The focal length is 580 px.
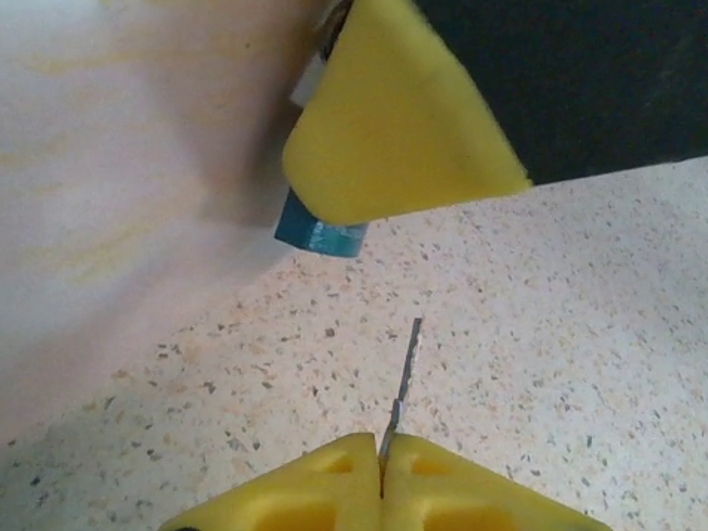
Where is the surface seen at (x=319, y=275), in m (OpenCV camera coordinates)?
(-0.012, 0.004, 0.209)

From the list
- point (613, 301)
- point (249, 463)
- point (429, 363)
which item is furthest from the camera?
point (613, 301)

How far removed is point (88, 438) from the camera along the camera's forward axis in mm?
147

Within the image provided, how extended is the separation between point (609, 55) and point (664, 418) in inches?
9.19

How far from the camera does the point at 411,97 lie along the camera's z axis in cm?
7.6

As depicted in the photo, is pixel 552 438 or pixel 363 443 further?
pixel 552 438

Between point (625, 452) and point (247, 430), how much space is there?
152 mm

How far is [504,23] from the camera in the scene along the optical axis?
6.5 cm

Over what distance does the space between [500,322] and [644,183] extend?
20.9cm

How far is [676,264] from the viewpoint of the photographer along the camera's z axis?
0.33 meters

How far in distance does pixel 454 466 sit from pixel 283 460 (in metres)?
0.10

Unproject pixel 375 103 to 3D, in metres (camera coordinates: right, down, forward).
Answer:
(0.003, -0.023, 0.080)

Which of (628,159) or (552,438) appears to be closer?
(628,159)

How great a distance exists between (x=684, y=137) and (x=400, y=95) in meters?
0.04

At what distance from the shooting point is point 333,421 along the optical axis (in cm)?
17.8

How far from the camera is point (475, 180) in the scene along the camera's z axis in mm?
77

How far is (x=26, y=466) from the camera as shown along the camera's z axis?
13.7 centimetres

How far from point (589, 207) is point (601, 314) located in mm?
81

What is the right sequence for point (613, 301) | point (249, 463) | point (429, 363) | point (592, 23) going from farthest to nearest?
point (613, 301) → point (429, 363) → point (249, 463) → point (592, 23)

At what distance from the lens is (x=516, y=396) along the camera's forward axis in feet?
0.71

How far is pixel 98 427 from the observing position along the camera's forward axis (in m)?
0.15

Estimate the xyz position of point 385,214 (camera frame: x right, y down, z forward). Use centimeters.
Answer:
(0.5, -0.8, 9.0)

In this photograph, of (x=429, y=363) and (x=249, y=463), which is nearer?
(x=249, y=463)
